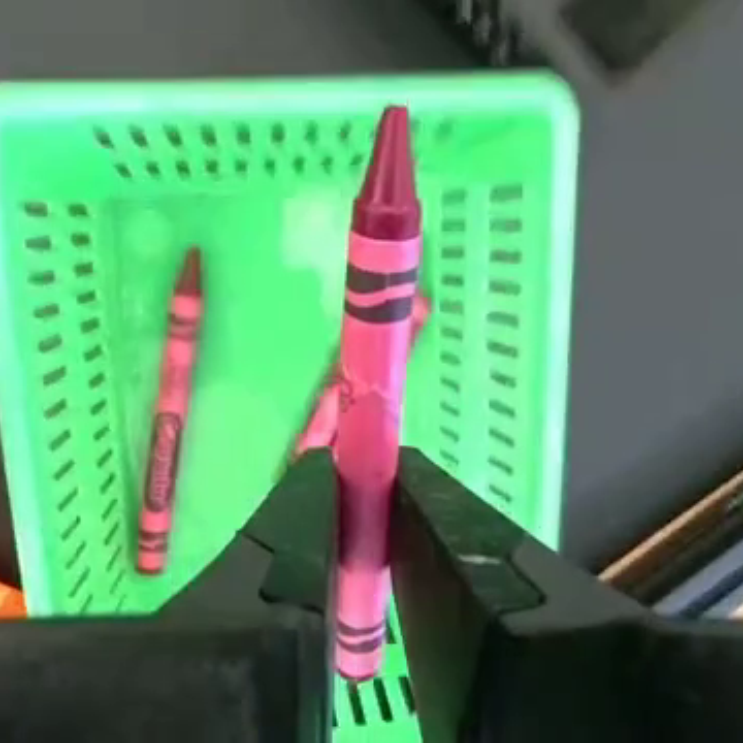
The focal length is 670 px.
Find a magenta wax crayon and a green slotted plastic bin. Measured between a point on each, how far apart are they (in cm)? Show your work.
Magenta wax crayon: at (186, 302), depth ≈ 17.5 cm
Green slotted plastic bin: at (122, 172), depth ≈ 15.3 cm
Offset in the image plane ≈ 3.0 cm
Depth offset = 17.5 − 15.3 = 2.2 cm
Distance = √(offset in the image plane² + depth offset²) = √(3.0² + 2.2²) = 3.7 cm
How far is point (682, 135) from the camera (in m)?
0.19
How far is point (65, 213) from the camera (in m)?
0.15
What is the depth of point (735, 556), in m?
0.20
